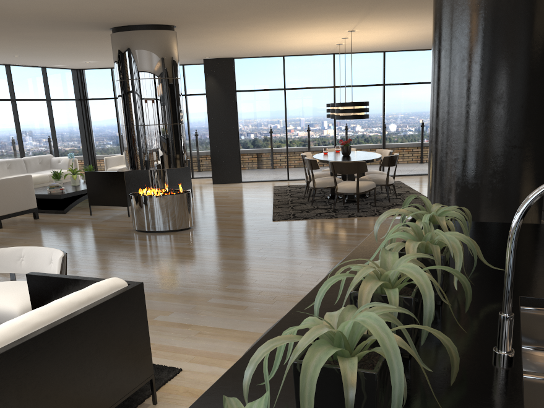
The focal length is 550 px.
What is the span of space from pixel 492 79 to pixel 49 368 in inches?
115

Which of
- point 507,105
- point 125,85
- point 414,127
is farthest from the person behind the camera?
point 414,127

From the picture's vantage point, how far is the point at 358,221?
7.96 m

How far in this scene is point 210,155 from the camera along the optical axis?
499 inches

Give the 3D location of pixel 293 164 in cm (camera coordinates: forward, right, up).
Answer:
(1278, 49, 89)

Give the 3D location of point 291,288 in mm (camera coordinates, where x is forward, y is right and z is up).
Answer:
(5087, 186, -791)

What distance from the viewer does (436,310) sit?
4.95 ft

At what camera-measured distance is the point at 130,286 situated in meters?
2.91

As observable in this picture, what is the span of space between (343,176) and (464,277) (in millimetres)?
9059

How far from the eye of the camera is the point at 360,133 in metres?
12.6

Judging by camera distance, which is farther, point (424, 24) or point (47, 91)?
point (47, 91)

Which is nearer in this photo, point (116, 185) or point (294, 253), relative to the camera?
point (294, 253)

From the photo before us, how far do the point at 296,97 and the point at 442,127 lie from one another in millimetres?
9191

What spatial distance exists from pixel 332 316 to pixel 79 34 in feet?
26.1

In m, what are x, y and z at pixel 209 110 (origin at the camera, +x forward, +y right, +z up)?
(12.51, -1.39, 2.07)

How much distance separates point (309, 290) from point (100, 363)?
8.64ft

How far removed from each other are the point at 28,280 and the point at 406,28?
23.8 ft

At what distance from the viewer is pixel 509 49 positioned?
11.1 feet

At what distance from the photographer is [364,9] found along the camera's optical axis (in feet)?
22.5

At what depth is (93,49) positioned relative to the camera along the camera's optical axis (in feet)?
32.3

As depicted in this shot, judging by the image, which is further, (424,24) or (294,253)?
(424,24)

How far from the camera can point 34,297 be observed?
3.27 meters

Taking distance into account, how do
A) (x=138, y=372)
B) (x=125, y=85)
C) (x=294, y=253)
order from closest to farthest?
(x=138, y=372), (x=294, y=253), (x=125, y=85)
